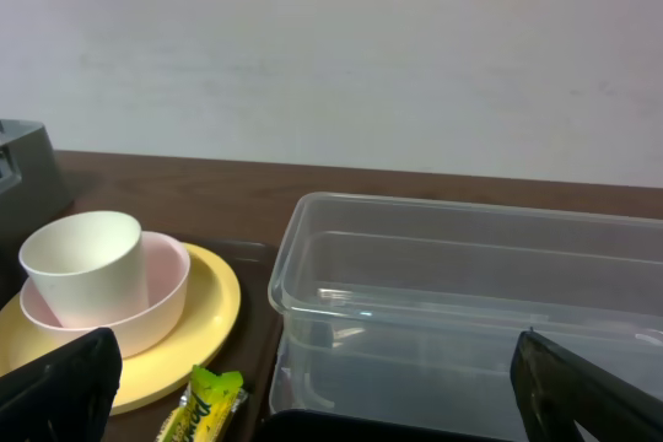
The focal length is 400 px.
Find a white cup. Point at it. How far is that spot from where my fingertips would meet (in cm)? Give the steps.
Where the fingertips would meet: pixel (309, 366), depth ≈ 9.5 cm
White cup: pixel (81, 255), depth ≈ 29.1 cm
Ahead = object depth - fingertip depth = 29.1 - 9.5 = 19.6 cm
Right of the fingertips ≈ -16.8 cm
Down from the fingertips ≈ -0.8 cm
Distance = √(ahead² + right² + down²) = √(19.6² + (-16.8)² + (-0.8)²) = 25.8 cm
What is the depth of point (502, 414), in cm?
23.0
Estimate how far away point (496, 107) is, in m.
0.544
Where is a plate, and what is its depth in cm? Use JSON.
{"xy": [157, 368], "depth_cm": 28.4}
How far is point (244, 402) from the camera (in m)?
0.256
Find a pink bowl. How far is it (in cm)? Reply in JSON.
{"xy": [140, 330], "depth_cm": 28.0}
